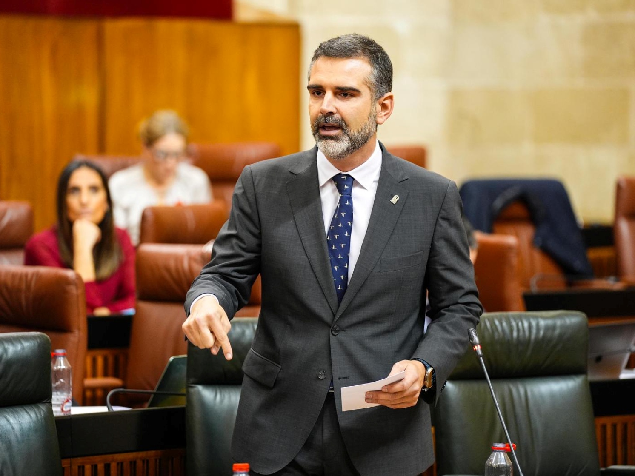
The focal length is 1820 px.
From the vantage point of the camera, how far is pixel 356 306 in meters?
3.56

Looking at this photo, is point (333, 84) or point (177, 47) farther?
point (177, 47)

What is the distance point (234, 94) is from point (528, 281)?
332 cm

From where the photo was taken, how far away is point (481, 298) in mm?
7828

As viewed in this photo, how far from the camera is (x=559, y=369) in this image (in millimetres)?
5207

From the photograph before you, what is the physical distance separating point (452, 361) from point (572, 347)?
5.55 feet

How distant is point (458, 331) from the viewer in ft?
11.7

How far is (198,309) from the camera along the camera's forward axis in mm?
3239

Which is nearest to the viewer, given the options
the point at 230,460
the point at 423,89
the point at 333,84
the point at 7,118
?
the point at 333,84

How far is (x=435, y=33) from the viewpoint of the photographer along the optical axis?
14.3 meters

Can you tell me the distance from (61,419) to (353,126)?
1.52 m

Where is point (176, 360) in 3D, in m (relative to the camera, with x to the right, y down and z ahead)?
(-0.42, 0.37, 5.43)

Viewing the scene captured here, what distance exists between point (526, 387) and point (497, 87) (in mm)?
9655

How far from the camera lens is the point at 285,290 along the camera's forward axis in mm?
3603

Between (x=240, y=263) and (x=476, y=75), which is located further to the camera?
(x=476, y=75)

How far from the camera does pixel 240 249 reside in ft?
12.0

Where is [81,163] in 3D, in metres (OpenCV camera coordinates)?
(-1.10, -0.35, 8.50)

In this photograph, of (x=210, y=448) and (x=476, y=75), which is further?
(x=476, y=75)

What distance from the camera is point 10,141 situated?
482 inches

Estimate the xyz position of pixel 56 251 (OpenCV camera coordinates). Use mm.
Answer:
(-1160, 59, 8080)

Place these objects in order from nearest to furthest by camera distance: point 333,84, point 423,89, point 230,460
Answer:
point 333,84 < point 230,460 < point 423,89

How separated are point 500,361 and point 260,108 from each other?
831 cm

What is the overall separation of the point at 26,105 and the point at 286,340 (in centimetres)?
894
